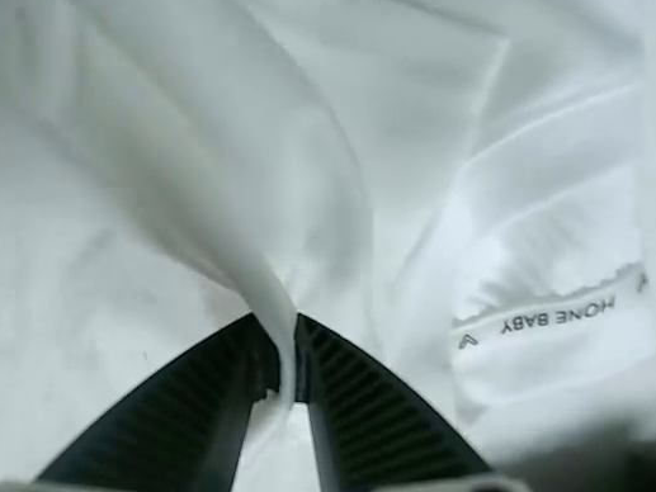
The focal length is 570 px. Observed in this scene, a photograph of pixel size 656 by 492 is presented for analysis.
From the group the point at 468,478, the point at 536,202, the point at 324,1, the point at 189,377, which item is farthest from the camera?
the point at 536,202

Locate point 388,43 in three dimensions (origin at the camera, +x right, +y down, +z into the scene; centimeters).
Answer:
(1.5, -4.9, 13.9)

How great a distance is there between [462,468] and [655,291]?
0.397 ft

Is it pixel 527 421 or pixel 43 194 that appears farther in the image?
pixel 527 421

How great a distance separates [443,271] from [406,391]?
0.208 feet

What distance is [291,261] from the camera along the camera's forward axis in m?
0.151

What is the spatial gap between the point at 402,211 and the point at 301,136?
0.035 metres

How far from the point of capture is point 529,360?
177 millimetres

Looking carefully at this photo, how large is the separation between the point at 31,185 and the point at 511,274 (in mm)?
131

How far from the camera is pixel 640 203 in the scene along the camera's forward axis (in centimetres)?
16.5

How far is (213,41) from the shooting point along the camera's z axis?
0.132 meters

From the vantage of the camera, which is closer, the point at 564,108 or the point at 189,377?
the point at 189,377

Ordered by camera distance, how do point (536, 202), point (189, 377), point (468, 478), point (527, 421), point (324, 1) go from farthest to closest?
point (527, 421)
point (536, 202)
point (324, 1)
point (189, 377)
point (468, 478)

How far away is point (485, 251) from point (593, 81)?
5.1 centimetres

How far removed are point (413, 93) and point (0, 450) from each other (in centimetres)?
15.9

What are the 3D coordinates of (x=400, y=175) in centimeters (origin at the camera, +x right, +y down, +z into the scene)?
(1.9, -1.8, 15.0)

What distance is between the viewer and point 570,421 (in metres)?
0.192

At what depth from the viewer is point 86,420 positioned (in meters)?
0.170

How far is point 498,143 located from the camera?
5.94 inches

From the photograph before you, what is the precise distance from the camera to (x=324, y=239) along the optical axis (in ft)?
0.497

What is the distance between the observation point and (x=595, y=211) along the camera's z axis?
0.531 feet

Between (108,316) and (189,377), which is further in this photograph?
(108,316)

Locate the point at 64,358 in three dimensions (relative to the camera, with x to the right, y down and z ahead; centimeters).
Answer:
(-7.6, 3.2, 16.2)
